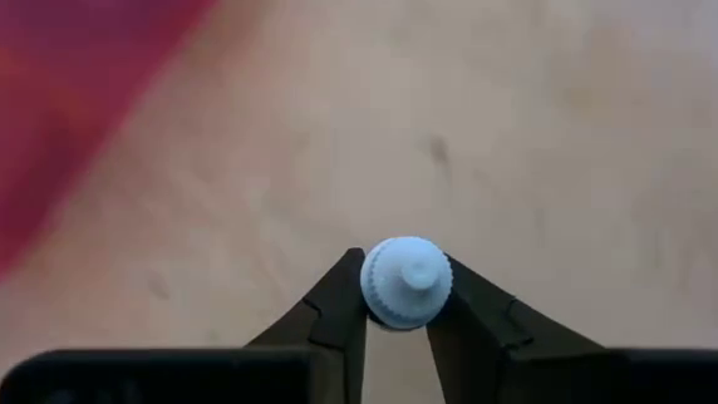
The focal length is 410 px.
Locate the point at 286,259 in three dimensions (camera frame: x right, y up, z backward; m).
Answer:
(-0.025, -0.020, -0.141)

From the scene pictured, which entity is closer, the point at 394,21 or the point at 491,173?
the point at 491,173

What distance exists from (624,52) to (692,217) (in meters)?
0.06

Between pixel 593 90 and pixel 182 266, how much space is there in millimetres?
162

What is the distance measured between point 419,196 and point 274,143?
5.9 centimetres

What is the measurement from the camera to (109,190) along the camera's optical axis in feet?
0.51

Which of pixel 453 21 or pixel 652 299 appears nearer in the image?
pixel 652 299

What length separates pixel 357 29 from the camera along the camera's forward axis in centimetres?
16.5

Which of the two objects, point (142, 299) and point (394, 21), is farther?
point (394, 21)

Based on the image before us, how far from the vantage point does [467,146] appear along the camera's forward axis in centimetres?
14.6

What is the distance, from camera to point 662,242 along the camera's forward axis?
0.427 feet

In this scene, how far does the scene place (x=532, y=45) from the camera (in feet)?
0.51

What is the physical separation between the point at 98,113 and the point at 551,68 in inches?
6.94

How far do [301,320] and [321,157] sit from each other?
92 mm

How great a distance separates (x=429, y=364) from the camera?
0.419 feet

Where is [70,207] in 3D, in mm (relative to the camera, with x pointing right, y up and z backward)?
(-113, -2, -155)

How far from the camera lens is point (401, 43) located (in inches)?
6.34

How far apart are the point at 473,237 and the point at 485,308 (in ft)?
0.22

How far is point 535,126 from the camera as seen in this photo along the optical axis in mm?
146

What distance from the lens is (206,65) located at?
6.60 inches

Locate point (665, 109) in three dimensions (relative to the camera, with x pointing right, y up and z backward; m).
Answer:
(0.108, 0.033, -0.142)
